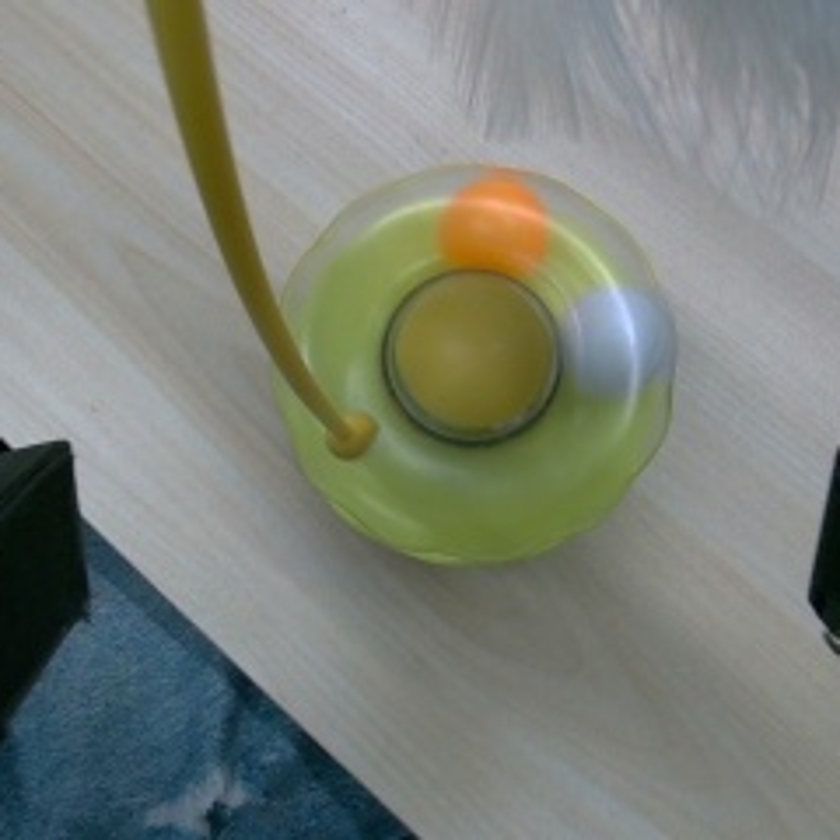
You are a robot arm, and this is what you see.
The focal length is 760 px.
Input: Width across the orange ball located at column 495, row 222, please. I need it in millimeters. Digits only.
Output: 23
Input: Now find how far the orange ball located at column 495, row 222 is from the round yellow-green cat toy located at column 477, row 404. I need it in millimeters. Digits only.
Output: 39
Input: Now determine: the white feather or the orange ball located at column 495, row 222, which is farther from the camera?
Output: white feather
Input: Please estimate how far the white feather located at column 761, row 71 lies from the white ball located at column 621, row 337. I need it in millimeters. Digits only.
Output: 118
